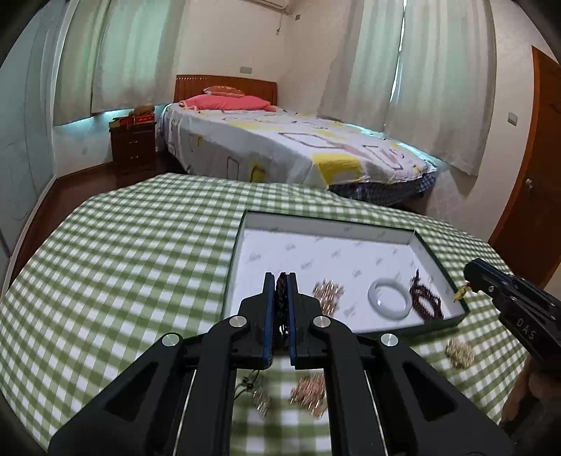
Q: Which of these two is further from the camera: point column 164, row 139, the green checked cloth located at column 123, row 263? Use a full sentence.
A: Looking at point column 164, row 139 and the green checked cloth located at column 123, row 263, the one further back is point column 164, row 139.
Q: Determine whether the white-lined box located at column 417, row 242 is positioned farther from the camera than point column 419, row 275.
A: yes
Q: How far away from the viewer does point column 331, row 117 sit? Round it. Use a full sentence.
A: The camera sees point column 331, row 117 at a depth of 197 centimetres.
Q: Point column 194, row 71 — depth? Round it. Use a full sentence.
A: Seen from the camera, point column 194, row 71 lies at a depth of 179 centimetres.
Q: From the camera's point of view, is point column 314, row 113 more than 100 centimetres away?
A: yes
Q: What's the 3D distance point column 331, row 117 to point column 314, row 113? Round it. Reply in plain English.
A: Straight-line distance, point column 331, row 117 to point column 314, row 113: 31 centimetres.
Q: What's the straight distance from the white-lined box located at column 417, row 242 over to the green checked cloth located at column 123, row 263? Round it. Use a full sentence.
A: distance from the white-lined box located at column 417, row 242 to the green checked cloth located at column 123, row 263 is roughly 50 centimetres
